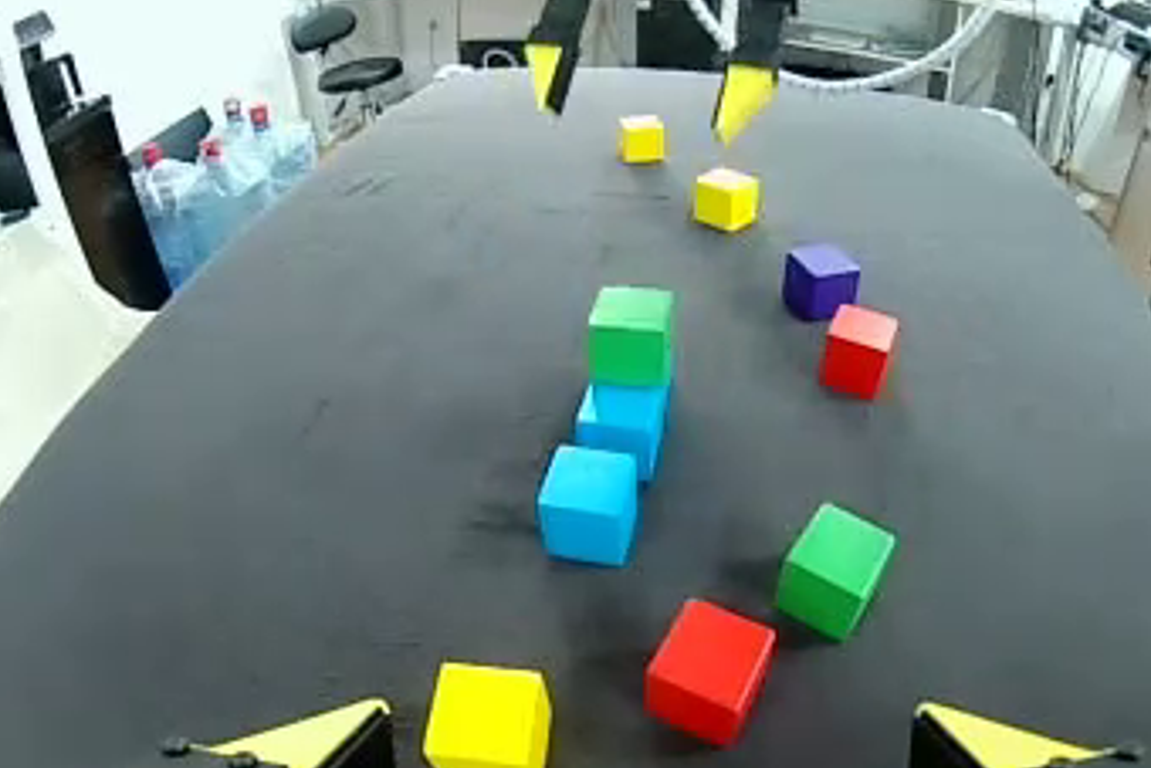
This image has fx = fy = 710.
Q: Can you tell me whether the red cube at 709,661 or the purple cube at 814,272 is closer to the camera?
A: the red cube
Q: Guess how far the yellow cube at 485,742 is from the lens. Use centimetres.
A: 18 centimetres
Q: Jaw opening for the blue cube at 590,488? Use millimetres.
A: 33 millimetres
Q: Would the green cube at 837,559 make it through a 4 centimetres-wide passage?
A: yep
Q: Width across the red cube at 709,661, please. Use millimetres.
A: 31 millimetres
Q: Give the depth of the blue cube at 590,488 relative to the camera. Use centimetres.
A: 25 centimetres
